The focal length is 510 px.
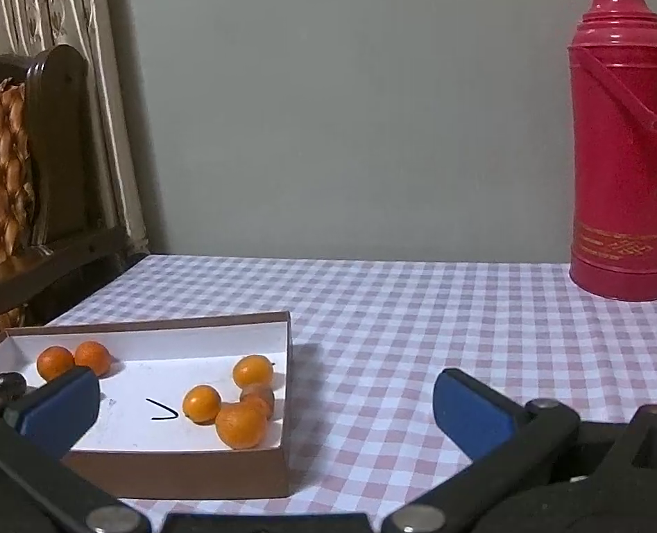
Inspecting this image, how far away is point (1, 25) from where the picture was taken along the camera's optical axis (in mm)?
765

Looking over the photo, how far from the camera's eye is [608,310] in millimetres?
510

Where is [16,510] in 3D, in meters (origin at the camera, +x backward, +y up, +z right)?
(-0.051, -0.031, -0.038)

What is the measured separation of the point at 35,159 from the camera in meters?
0.719

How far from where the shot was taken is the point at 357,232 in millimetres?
771

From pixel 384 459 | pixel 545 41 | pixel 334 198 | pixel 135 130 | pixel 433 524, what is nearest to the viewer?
pixel 433 524

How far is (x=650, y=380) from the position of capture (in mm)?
383

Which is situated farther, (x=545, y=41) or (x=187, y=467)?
(x=545, y=41)

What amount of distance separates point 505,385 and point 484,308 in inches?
6.09

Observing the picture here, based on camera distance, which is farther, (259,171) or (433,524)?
(259,171)

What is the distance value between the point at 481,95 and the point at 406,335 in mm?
341

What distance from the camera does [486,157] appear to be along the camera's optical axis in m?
0.668

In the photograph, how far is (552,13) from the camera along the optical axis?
0.571 m

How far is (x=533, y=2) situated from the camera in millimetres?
574

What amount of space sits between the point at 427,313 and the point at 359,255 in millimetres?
237

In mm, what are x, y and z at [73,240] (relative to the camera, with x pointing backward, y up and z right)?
(-740, 39, -397)

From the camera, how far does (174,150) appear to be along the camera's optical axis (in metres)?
0.832

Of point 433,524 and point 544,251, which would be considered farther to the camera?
point 544,251

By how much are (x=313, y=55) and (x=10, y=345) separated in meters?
0.554

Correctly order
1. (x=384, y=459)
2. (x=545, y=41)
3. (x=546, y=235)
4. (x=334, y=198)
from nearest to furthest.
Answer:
(x=384, y=459) < (x=545, y=41) < (x=546, y=235) < (x=334, y=198)

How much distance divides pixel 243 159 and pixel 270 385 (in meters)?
0.452

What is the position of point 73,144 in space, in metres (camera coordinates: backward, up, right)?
(-0.774, 0.204, -0.422)

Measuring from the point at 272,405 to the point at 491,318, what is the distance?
263 millimetres
